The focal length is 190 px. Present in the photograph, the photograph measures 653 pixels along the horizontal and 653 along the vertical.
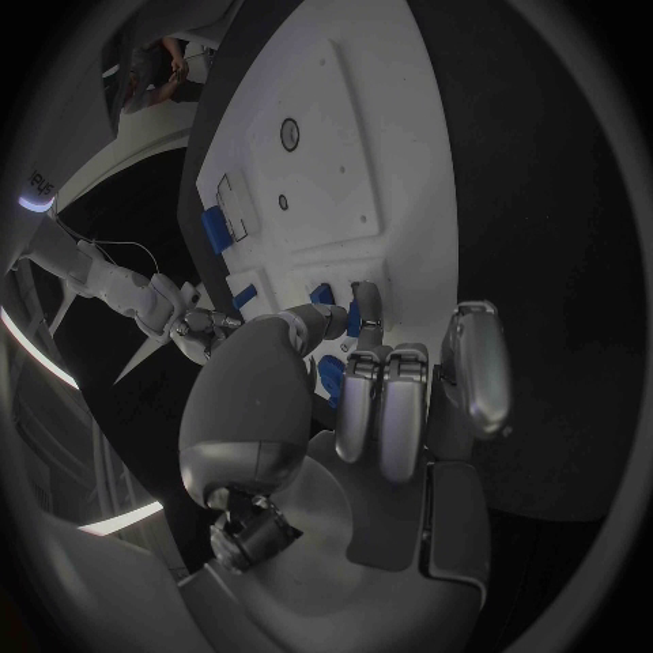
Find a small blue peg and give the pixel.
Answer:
(355, 320)

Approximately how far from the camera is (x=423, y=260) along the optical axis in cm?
11.5

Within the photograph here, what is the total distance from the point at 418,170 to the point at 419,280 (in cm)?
6.1

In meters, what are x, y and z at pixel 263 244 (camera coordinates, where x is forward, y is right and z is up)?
(0.222, -0.087, 0.086)

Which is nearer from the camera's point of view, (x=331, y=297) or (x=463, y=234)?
(x=463, y=234)

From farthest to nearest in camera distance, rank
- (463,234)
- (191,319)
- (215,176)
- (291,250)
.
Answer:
(191,319) > (215,176) > (291,250) > (463,234)

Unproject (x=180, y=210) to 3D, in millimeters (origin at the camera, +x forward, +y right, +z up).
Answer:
(440, -487, 303)

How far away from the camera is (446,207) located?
0.089 m

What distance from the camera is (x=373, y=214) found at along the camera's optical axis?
113 mm

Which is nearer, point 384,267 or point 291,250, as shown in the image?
point 384,267

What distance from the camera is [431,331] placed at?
5.35 inches

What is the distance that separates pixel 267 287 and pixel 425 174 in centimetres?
22.6

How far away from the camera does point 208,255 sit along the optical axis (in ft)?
1.359

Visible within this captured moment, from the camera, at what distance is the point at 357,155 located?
0.099m

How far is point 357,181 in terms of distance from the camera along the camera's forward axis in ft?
0.353

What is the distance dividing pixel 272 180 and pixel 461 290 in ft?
0.574

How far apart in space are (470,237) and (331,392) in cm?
22.4

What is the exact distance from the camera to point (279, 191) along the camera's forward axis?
0.151 metres
